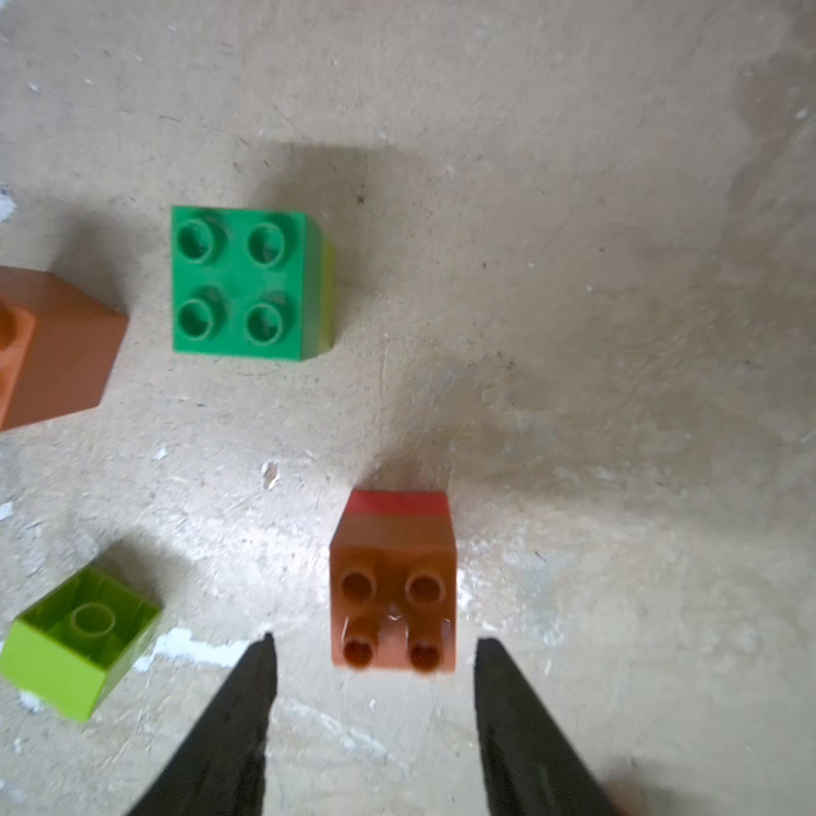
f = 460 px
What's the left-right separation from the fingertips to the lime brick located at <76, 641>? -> 8.9 centimetres left
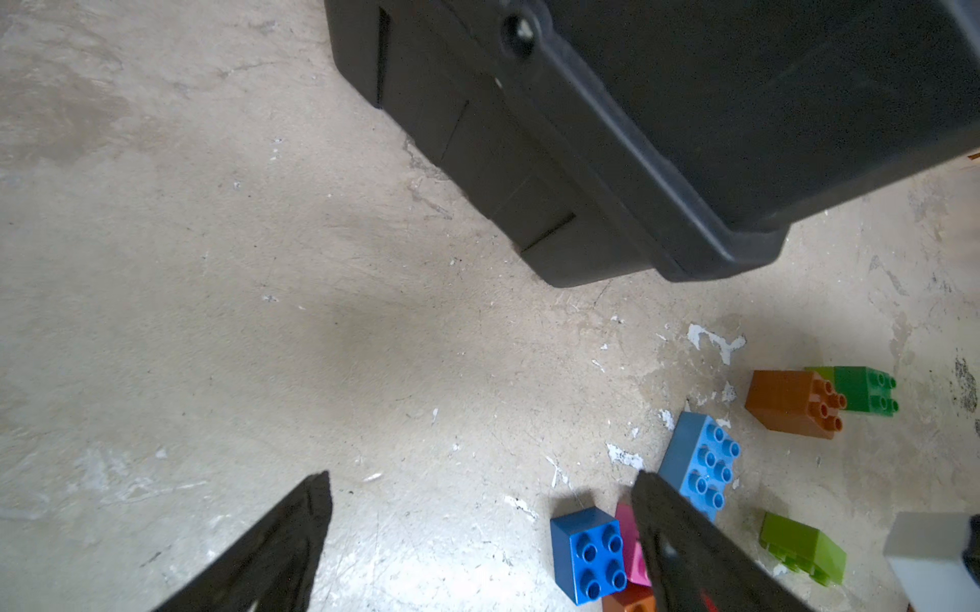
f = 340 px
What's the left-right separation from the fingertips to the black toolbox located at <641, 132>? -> 4.5 centimetres right
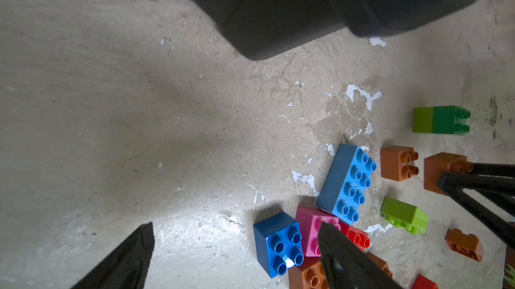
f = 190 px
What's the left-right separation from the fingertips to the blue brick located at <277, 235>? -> 2.9 centimetres right
